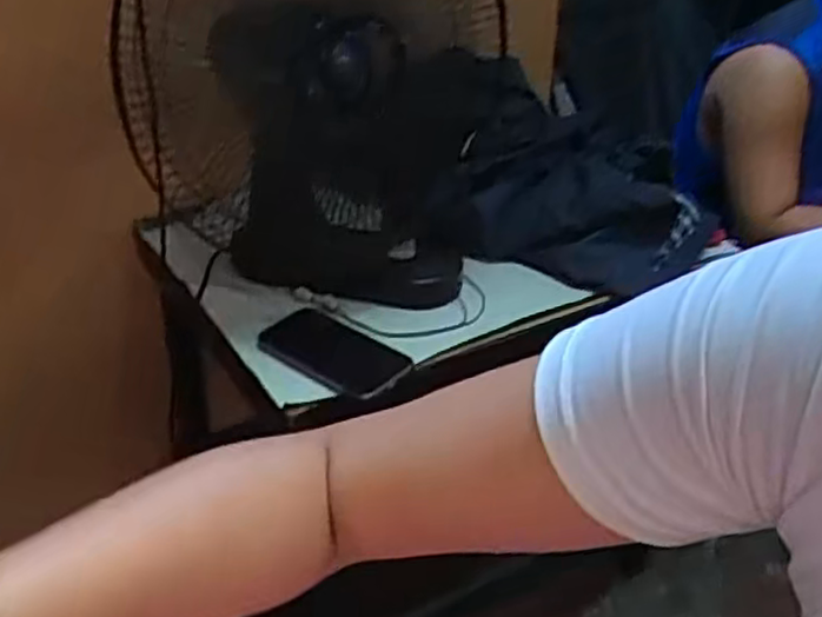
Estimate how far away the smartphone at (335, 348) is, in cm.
85.6
